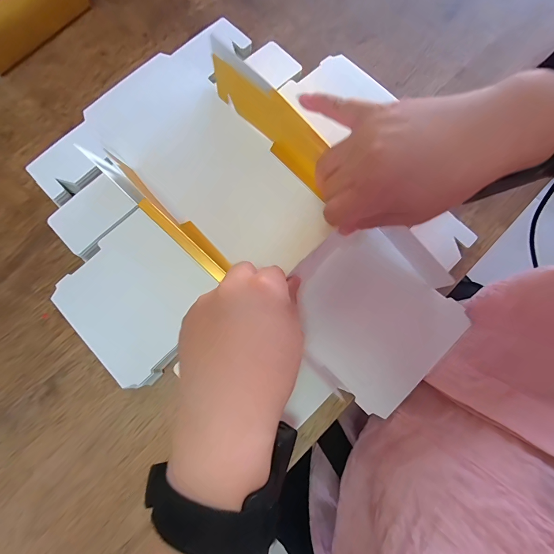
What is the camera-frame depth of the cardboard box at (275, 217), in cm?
27.2
